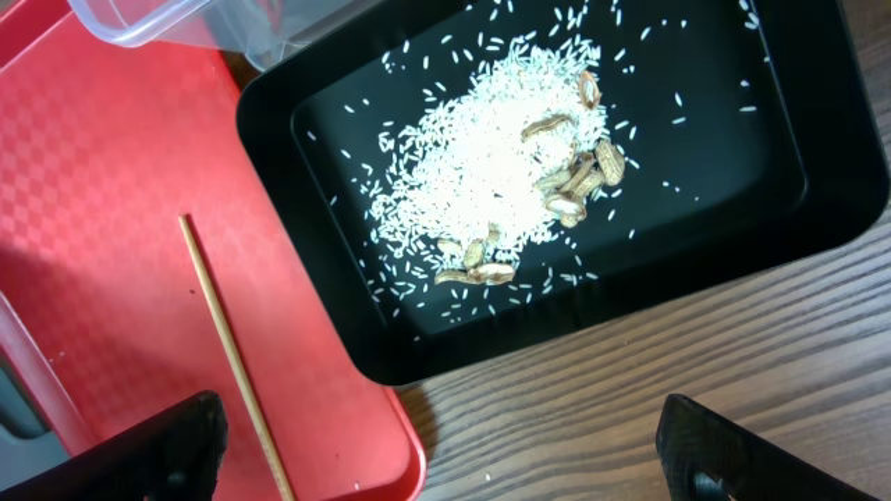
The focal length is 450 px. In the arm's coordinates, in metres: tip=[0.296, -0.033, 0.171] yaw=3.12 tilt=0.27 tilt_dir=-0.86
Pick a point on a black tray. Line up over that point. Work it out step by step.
Black tray: pixel (777, 173)
Spot straight below the gripper: (497, 240)
Error right in the picture ≈ 0.142 m
Error up in the picture ≈ 0.042 m
Picture right, in the arm's axes = (cos(yaw), sin(yaw)) = (cos(3.12), sin(3.12)) = (-1.000, 0.022)
Picture up, in the arm's axes = (-sin(yaw), cos(yaw)) = (-0.022, -1.000)
Move = error right × picture right + error up × picture up = 0.142 × (-1.000, 0.022) + 0.042 × (-0.022, -1.000) = (-0.143, -0.039) m
Goal = tip + move = (0.296, -0.033) + (-0.143, -0.039) = (0.153, -0.072) m
Distance to move = √((-0.143)² + (-0.039)²) = 0.148 m
Lined up already (within 0.02 m)? 0.148 ≥ 0.02, so no
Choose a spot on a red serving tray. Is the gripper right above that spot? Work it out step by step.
Red serving tray: pixel (121, 155)
Spot straight below the gripper: (497, 240)
Error right in the picture ≈ -0.258 m
Error up in the picture ≈ 0.047 m
Picture right, in the arm's axes = (cos(yaw), sin(yaw)) = (cos(3.12), sin(3.12)) = (-1.000, 0.022)
Picture up, in the arm's axes = (-sin(yaw), cos(yaw)) = (-0.022, -1.000)
Move = error right × picture right + error up × picture up = -0.258 × (-1.000, 0.022) + 0.047 × (-0.022, -1.000) = (0.257, -0.053) m
Goal = tip + move = (0.296, -0.033) + (0.257, -0.053) = (0.553, -0.086) m
Distance to move = √(0.257² + (-0.053)²) = 0.262 m
Lined up (within 0.02 m)? 0.262 ≥ 0.02, so no
